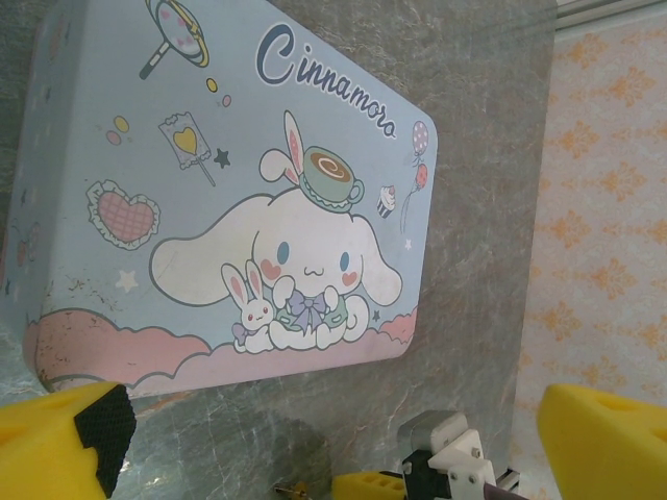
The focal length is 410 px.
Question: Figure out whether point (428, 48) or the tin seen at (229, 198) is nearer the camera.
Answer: The tin seen at (229, 198)

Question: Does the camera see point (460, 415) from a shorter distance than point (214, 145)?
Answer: Nope

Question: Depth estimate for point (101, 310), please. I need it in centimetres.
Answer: 10.5 cm

